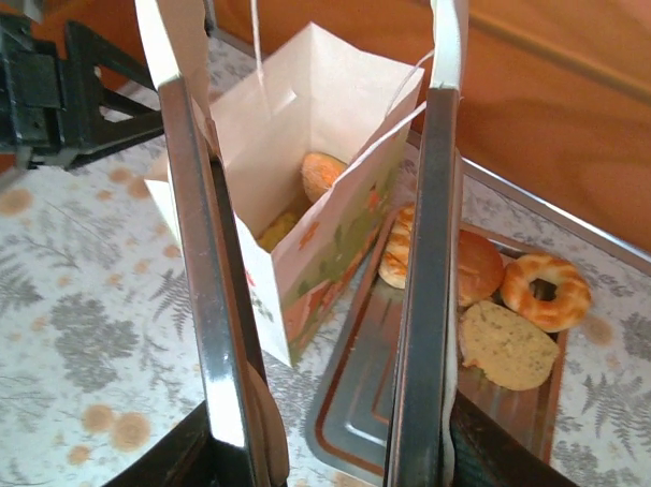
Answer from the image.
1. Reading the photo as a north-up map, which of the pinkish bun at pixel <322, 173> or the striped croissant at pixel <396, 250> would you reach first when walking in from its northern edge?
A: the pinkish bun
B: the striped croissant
A
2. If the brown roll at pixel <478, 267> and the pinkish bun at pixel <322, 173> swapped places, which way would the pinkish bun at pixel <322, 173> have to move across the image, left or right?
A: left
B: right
B
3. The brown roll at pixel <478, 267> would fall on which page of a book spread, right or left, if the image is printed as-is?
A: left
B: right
B
